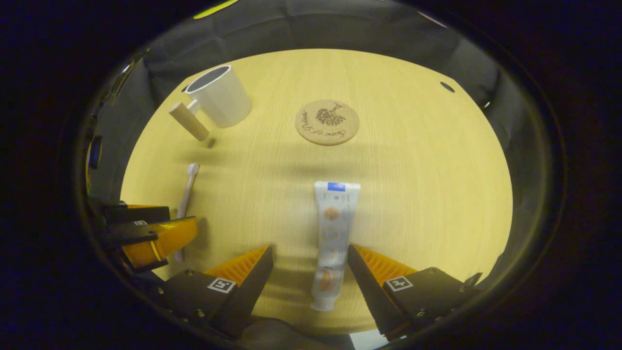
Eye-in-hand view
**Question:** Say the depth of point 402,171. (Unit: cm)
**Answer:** 18.2 centimetres.

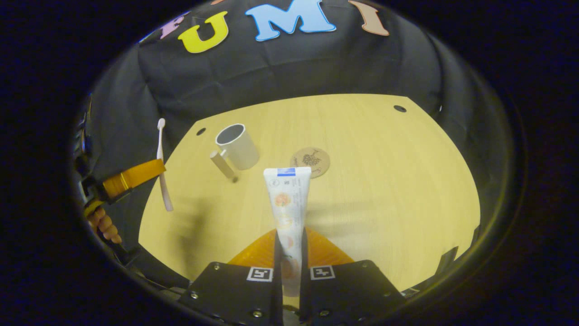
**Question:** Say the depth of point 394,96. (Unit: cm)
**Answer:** 49.6 centimetres.

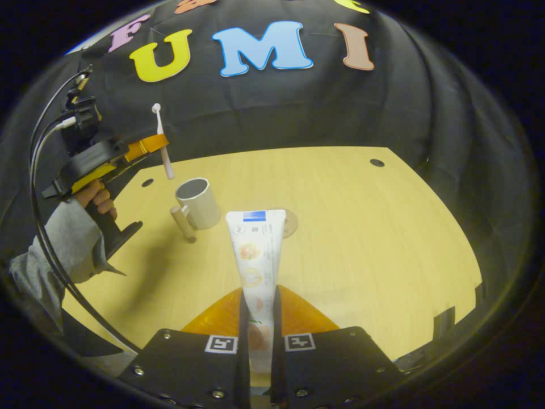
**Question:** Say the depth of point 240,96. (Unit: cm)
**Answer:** 60.3 centimetres.

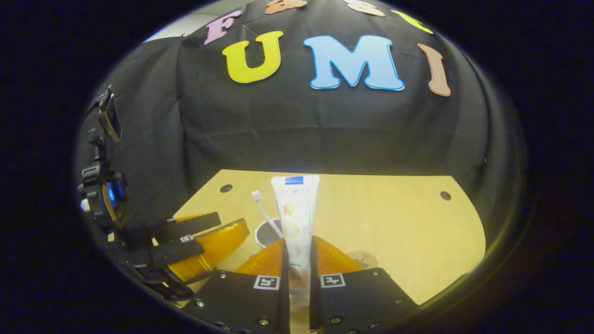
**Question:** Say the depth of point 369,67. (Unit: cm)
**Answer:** 38.1 centimetres.

